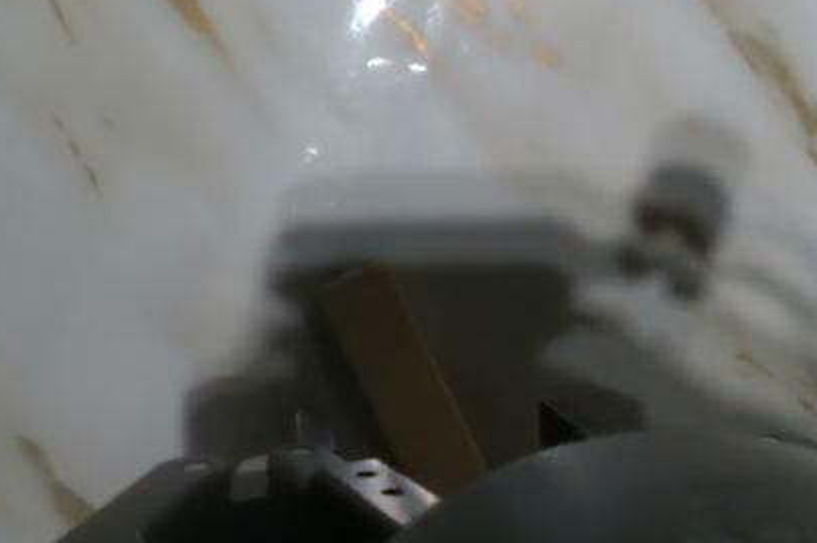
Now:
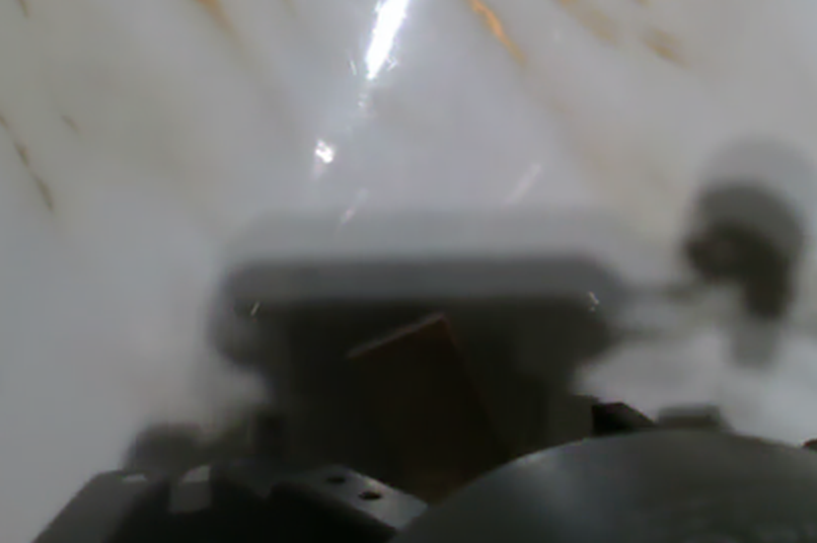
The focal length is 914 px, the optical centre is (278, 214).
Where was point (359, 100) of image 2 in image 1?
[322, 101]
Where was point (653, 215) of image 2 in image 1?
[541, 181]
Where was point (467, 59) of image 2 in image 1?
[400, 69]
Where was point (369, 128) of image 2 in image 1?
[330, 122]
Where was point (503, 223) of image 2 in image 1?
[431, 190]
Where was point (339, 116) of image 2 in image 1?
[307, 114]
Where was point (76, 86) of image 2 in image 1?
[111, 96]
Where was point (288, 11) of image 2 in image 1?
[267, 36]
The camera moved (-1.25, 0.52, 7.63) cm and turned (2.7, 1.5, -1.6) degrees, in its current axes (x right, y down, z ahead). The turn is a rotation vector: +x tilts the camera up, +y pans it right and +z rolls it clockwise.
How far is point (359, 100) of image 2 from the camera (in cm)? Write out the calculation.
In image 1: (322, 101)
Lens distortion: small
With the camera's turn undone = (322, 101) rotated by (-2.7, -1.5, 1.6) degrees = (300, 146)
Shift in x = 300 - 359 = -59 px
Pixels from centre = 300 - 278 = 22 px
Depth = (focal length * move right - pixels from centre * move ahead) / shift = (914 * (-1.25) - 22 * 7.63) / (-59) = (-1142.5 - 167.86) / (-59) = -1310.36 / (-59) = 22.2 cm
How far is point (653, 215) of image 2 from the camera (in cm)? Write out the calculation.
In image 1: (541, 181)
Lens distortion: small
With the camera's turn undone = (541, 181) rotated by (-2.7, -1.5, 1.6) degrees = (515, 231)
Shift in x = 515 - 653 = -138 px
Pixels from centre = 515 - 278 = 237 px
Depth = (focal length * move right - pixels from centre * move ahead) / shift = (914 * (-1.25) - 237 * 7.63) / (-138) = (-1142.5 - 1808.31) / (-138) = -2950.81 / (-138) = 21.4 cm
